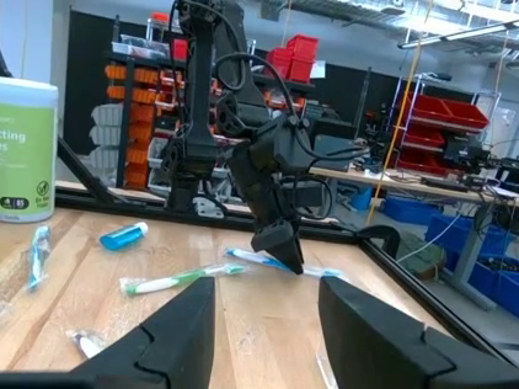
**The toothbrush at pixel (165, 281) is to the right of the end effector, true? (yes/no)**
No.

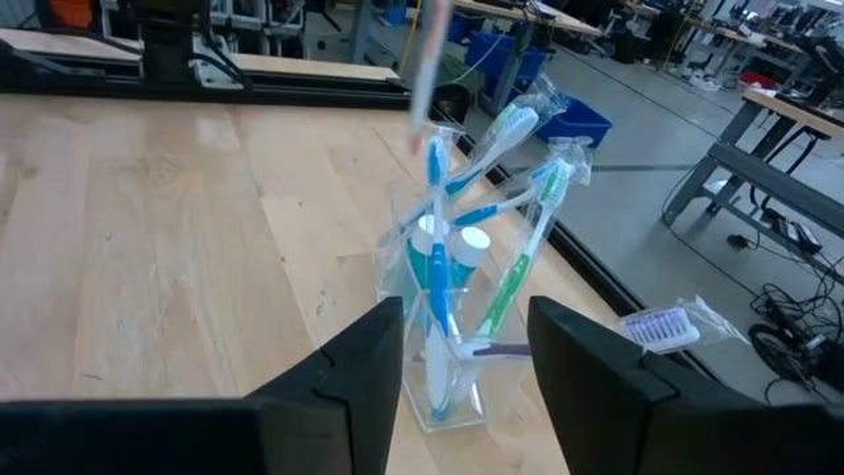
**The pale toothbrush at pixel (551, 193) is to the right of the end effector, true? (yes/no)**
Yes.

